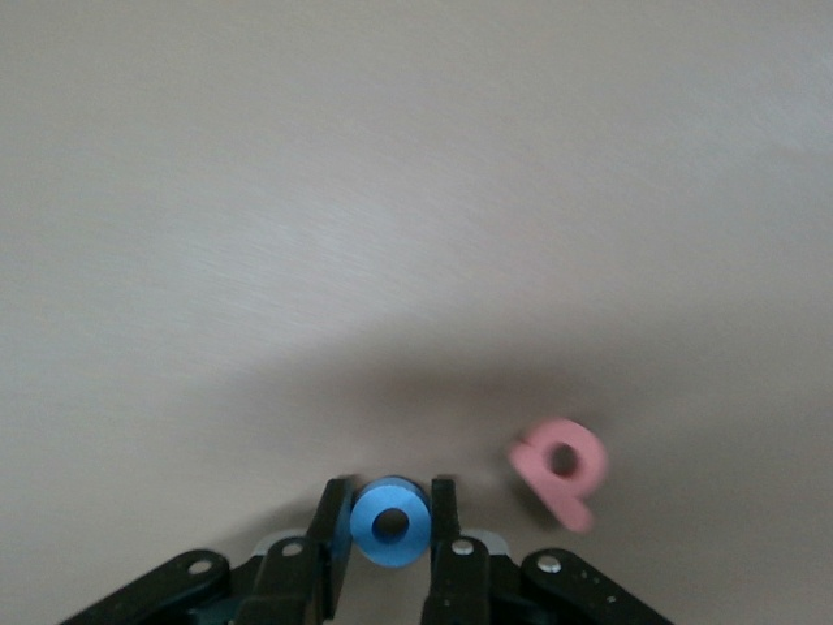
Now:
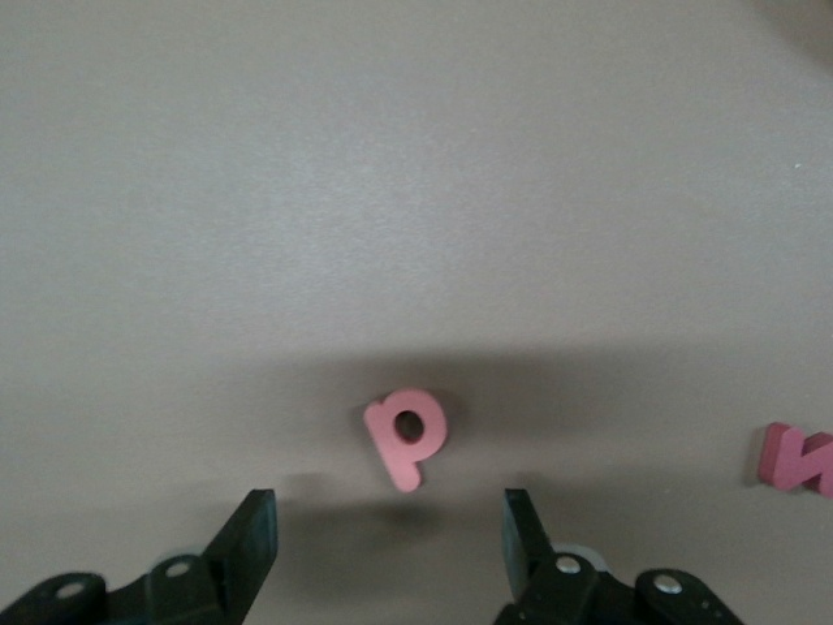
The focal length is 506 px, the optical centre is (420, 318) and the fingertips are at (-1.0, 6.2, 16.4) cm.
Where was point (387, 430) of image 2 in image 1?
[539, 467]
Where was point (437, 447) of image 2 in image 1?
[600, 481]
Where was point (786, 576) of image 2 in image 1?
out of view
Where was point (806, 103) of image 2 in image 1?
out of view
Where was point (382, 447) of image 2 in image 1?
[535, 484]
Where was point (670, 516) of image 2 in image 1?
out of view
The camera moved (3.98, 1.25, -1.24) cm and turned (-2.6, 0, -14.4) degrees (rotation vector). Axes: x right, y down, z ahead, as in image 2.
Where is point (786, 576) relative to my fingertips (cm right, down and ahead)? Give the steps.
Match in image 1: out of view, so can't triangulate
Depth by eye ≈ 18.5 cm
Right of the camera = (x - centre x) · depth / focal length = (786 - 420) · 18.5 / 506 = 13.4 cm
Down from the camera = (y - centre y) · depth / focal length = (576 - 318) · 18.5 / 506 = 9.4 cm
Offset = (right, down, depth) - fingertips = (13.4, 9.4, 18.5) - (-1.0, 6.2, 16.4) = (14.4, 3.2, 2.1) cm
If I closed now, would that point be between the fingertips? no
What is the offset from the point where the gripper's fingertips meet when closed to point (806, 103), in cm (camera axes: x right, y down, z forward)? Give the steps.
Match in image 1: out of view, so can't triangulate
Depth by eye ≈ 17.9 cm
Right of the camera ≈ 13.8 cm
Down from the camera ≈ -7.7 cm
Offset = (right, down, depth) - fingertips = (13.8, -7.7, 17.9) - (-1.0, 6.2, 16.4) = (14.8, -13.9, 1.5) cm
If I closed now, would that point be between the fingertips? no
